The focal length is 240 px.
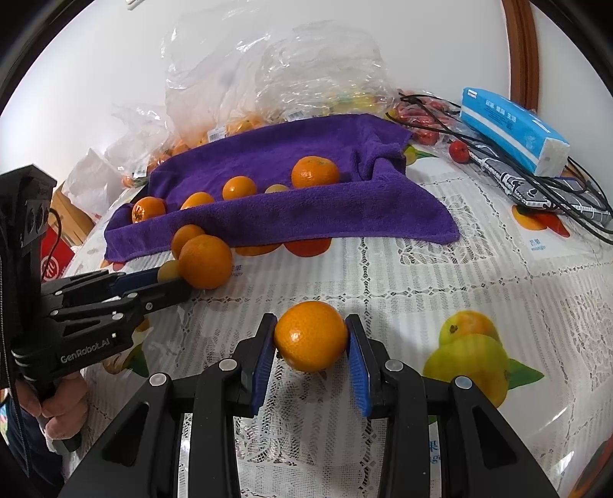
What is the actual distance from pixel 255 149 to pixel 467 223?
297 millimetres

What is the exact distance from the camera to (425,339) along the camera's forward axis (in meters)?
0.111

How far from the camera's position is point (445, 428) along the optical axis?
0.055 m

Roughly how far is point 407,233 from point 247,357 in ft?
0.435

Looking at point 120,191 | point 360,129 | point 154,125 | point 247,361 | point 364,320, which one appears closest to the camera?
point 247,361

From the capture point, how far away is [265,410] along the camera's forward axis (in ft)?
0.329

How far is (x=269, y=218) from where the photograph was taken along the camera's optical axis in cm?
17.1

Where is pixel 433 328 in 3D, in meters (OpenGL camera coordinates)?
(0.067, -0.037, -0.114)

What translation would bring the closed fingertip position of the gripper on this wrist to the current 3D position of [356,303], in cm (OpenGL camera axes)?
(2.6, 1.2, -0.7)

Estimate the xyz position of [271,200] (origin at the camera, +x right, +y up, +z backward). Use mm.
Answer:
(-28, 44, -163)

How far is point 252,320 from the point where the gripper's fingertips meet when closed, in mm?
40

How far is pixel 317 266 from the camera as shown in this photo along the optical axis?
161 millimetres

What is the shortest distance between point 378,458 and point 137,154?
566 mm

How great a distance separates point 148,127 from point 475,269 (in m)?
0.485

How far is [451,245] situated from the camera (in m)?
0.147

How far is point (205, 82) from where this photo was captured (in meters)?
0.249

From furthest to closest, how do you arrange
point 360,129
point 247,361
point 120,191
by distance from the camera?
point 120,191 → point 360,129 → point 247,361

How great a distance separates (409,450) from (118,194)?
764mm

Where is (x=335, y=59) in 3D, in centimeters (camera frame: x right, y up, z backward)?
(3.0, 25.0, -21.3)

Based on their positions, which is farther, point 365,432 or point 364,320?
point 364,320

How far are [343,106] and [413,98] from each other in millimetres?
121

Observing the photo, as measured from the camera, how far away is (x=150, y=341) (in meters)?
0.142

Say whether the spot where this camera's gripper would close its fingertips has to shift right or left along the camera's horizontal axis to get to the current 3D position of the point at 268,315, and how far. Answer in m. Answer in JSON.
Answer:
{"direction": "left", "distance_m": 0.022}

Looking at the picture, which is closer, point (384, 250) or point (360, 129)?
point (384, 250)

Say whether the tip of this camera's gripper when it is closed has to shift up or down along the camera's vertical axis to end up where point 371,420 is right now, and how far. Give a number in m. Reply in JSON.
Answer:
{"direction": "down", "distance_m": 0.037}

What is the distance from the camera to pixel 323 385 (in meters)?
0.107

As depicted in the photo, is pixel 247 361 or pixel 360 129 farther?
pixel 360 129
